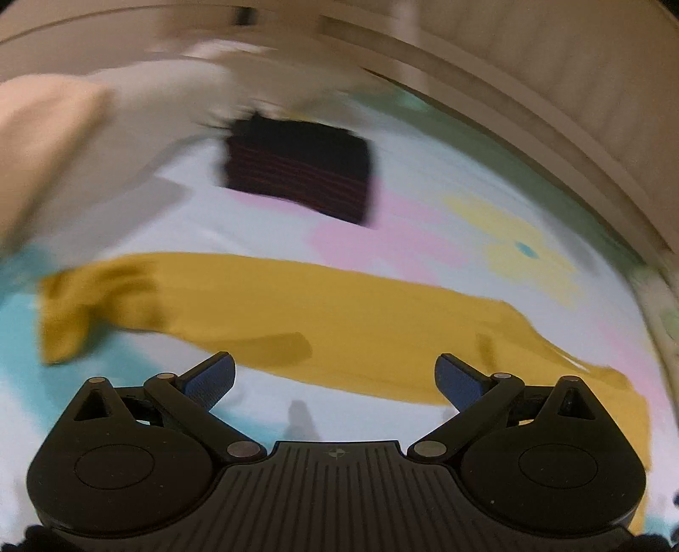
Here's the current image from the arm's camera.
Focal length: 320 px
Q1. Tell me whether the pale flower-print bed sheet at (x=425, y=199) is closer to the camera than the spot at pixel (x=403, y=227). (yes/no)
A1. No.

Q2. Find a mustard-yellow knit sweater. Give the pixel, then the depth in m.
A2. (x=339, y=322), 0.253 m

